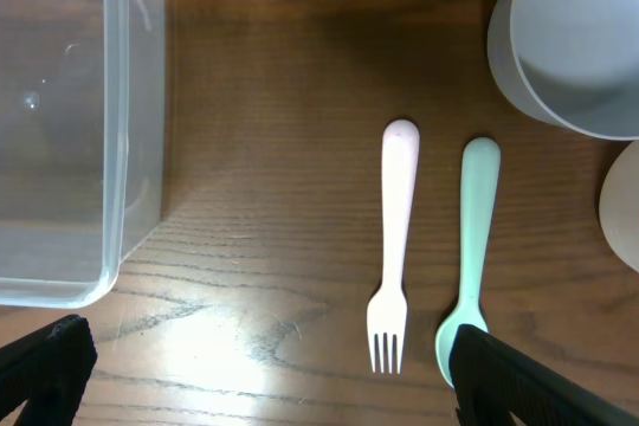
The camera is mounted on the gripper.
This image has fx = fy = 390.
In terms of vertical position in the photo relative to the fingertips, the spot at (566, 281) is further up.
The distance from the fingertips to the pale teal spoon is 0.20m.
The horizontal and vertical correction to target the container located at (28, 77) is 0.15m left and 0.05m up.
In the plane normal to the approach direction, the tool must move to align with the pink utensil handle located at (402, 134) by 0.08m right and 0.02m up.
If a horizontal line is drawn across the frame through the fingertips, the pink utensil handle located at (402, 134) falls above it.
